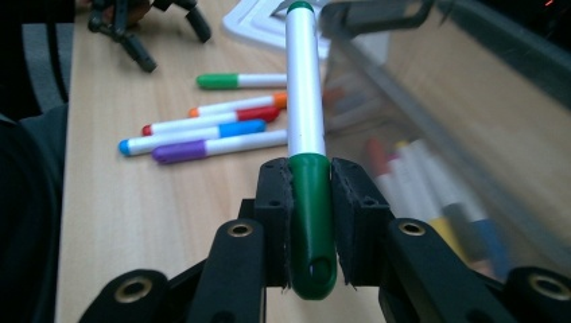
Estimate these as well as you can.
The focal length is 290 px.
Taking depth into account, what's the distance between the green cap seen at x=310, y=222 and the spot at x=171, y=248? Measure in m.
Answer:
0.168 m
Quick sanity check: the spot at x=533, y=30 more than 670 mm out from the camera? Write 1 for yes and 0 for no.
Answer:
1
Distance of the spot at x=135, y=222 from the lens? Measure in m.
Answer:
0.231 m
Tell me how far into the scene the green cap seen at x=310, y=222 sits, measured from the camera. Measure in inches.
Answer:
3.6 in
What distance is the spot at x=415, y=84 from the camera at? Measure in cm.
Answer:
31.8 cm
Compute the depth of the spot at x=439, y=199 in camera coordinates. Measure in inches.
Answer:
6.6 in
